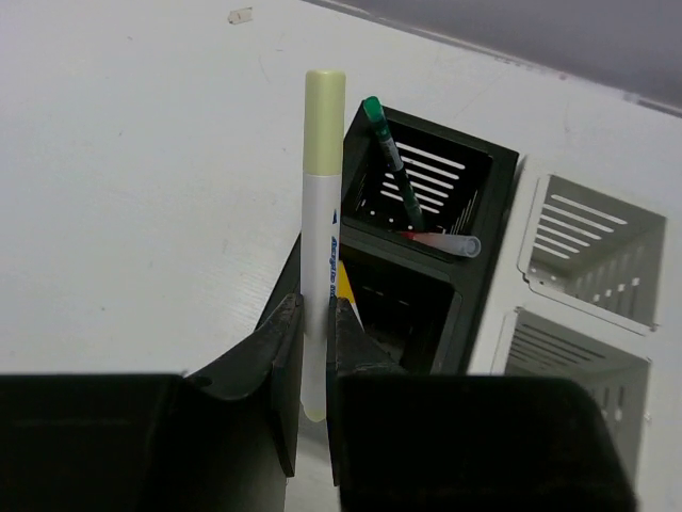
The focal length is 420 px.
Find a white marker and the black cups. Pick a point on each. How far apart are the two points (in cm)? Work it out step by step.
White marker: at (321, 213), depth: about 13.8 cm
Black cups: at (426, 257), depth: about 23.5 cm
Offset across the image: about 5.8 cm
Depth offset = 23.5 - 13.8 = 9.7 cm
Distance = sqrt(offset across the image^2 + depth offset^2) = sqrt(5.8^2 + 9.7^2) = 11.3 cm
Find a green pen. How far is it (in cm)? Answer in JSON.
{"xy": [389, 160], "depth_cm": 28.0}
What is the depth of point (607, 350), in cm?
22.7
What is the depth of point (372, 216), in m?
0.360
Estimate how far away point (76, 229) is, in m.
0.373
